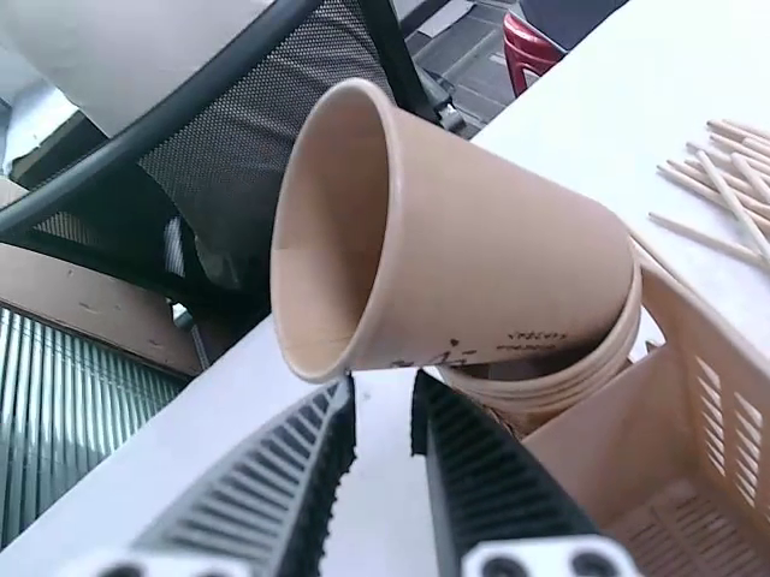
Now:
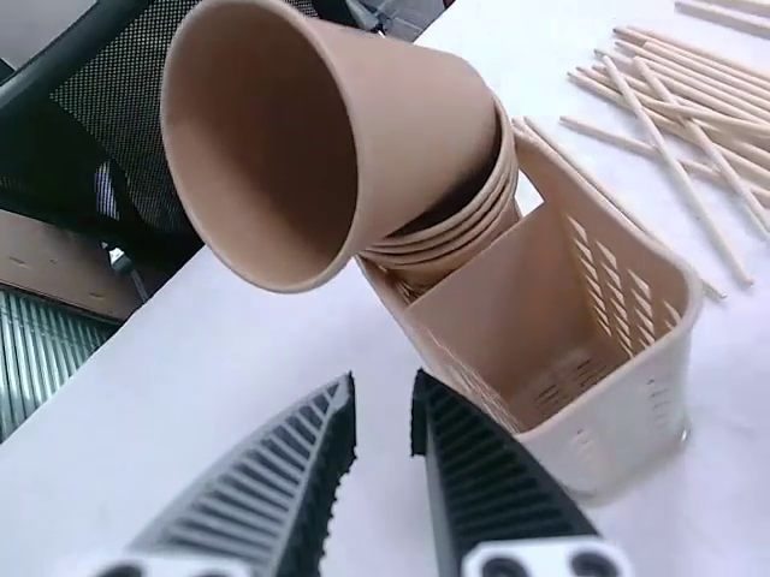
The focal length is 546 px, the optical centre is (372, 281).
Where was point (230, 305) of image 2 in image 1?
[289, 385]
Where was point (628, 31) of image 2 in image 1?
[724, 126]
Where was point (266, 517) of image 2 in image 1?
on the gripper
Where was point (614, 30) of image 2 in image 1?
[708, 123]
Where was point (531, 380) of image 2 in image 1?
[624, 512]
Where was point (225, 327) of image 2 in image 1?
[283, 408]
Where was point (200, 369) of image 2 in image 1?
hidden
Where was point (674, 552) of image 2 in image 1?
out of view
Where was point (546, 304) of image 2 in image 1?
[653, 440]
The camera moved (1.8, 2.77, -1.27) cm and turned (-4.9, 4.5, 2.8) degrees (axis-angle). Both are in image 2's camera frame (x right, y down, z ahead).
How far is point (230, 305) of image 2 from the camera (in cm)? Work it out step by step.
Match in image 1: (289, 385)
Lens distortion: small
Corrected for the turn = (289, 385) rotated by (4.9, -4.5, -2.8) degrees = (250, 343)
Parallax in y = 343 − 305 = 38 px
Pixels from centre = 343 − 281 = 62 px
Depth = (focal length × move down − pixels from centre × move ahead) ÷ parallax = (546 × 2.77 − 62 × (-1.27)) ÷ 38 = (1512.42 − (-78.74)) ÷ 38 = 1591.16 ÷ 38 = 41.9 cm
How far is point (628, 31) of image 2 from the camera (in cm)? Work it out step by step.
Match in image 1: (724, 126)
Lens distortion: small
Corrected for the turn = (724, 126) rotated by (4.9, -4.5, -2.8) degrees = (666, 67)
Parallax in x = 666 − 628 = 38 px
Pixels from centre = 666 − 372 = 294 px
Depth = (focal length × move right − pixels from centre × move ahead) ÷ parallax = (546 × 1.8 − 294 × (-1.27)) ÷ 38 = (982.8 − (-373.38)) ÷ 38 = 1356.18 ÷ 38 = 35.7 cm
